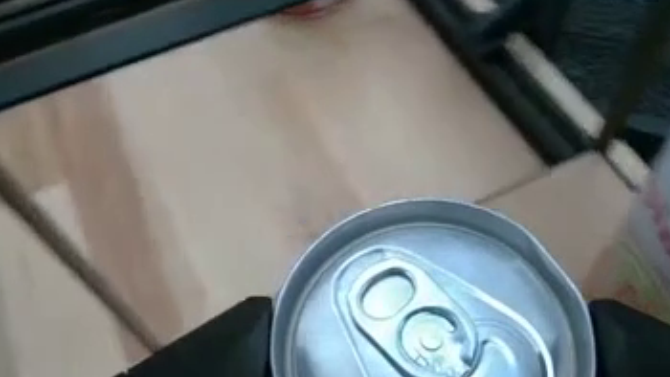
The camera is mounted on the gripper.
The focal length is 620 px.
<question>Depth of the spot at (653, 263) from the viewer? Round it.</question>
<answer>Roughly 0.14 m from the viewpoint.</answer>
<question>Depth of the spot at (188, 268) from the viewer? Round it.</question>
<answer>Roughly 0.29 m from the viewpoint.</answer>
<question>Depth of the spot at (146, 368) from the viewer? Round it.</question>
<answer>Roughly 0.08 m from the viewpoint.</answer>
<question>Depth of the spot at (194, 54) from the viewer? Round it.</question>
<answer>Roughly 0.35 m from the viewpoint.</answer>
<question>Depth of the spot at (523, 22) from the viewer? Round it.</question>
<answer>Roughly 0.33 m from the viewpoint.</answer>
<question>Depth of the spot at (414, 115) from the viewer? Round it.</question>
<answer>Roughly 0.32 m from the viewpoint.</answer>
